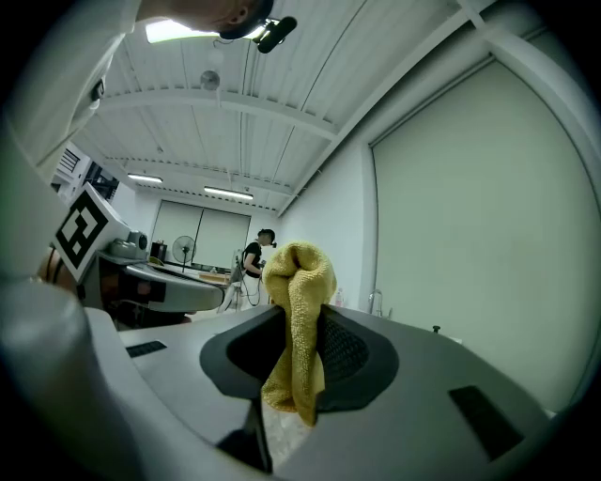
- Tell me the distance from the viewpoint to pixel (330, 182).
- about 6.7 feet
- closer to camera: pixel (324, 133) or pixel (315, 178)?
- pixel (324, 133)
- Which one is closer to the lens, pixel (263, 178) or pixel (230, 146), in this image?
- pixel (230, 146)
- Based on this photo, what's the distance between pixel (315, 178) and pixel (330, 182)?
- about 2.4 feet
- the depth at pixel (254, 134)?
- about 6.3 feet
- What is the depth value of pixel (354, 152)?
- about 5.0 feet
